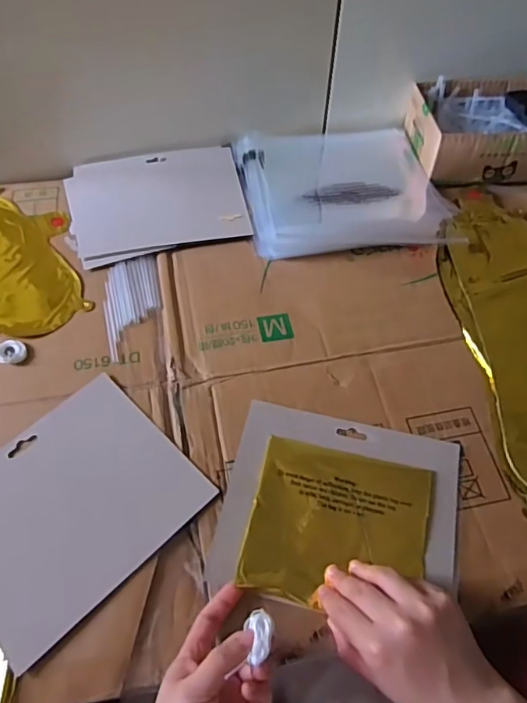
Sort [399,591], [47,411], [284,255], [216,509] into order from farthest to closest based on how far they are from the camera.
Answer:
1. [284,255]
2. [47,411]
3. [216,509]
4. [399,591]

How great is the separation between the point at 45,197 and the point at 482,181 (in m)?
0.56

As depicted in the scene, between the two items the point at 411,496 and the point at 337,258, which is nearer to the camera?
the point at 411,496

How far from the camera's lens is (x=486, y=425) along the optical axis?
1.684 ft

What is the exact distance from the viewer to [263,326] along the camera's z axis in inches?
22.39

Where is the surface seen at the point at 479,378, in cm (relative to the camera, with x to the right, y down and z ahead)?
(21.5, 2.7, 53.7)

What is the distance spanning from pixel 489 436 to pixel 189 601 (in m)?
0.31

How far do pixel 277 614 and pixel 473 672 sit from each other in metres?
0.14

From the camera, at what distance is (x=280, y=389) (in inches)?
20.74

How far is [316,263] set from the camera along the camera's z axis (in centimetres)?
62.6

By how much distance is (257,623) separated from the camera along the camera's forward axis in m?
0.36

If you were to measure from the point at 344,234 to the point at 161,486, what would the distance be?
1.167 ft

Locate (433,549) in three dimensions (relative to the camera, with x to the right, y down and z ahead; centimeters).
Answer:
(14.2, 16.6, 45.4)

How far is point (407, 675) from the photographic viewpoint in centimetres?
35.3

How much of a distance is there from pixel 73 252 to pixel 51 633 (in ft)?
1.30

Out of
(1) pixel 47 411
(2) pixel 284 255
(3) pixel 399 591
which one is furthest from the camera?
(2) pixel 284 255

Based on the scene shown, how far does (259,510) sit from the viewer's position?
0.46m

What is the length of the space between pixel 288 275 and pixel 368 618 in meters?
0.36

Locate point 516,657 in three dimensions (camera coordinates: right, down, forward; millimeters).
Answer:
(292, 353, 625)

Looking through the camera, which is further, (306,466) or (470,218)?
(470,218)

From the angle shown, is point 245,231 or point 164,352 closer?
point 164,352

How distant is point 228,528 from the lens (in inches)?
17.95

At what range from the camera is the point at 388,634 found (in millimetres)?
358
